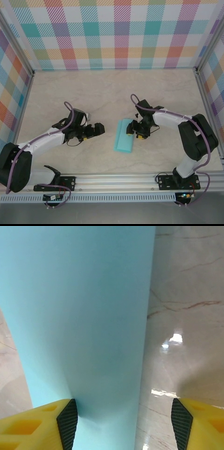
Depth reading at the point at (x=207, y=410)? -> 7.2 cm.
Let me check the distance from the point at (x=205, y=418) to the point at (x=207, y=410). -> 0.7 cm.
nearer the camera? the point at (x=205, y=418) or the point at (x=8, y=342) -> The point at (x=205, y=418).
